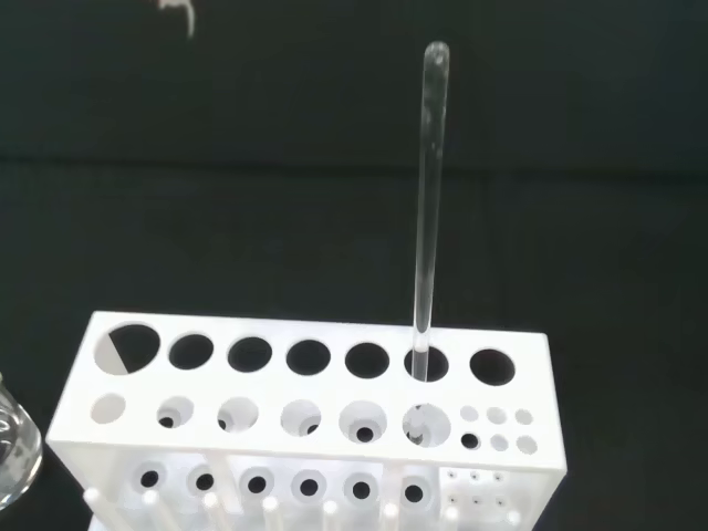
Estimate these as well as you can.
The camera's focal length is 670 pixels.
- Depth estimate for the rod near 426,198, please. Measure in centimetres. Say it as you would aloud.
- twenty-six centimetres
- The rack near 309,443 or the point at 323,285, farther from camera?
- the point at 323,285
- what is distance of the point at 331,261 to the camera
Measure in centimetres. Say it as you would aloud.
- forty-eight centimetres
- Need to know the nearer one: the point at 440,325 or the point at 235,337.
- the point at 235,337
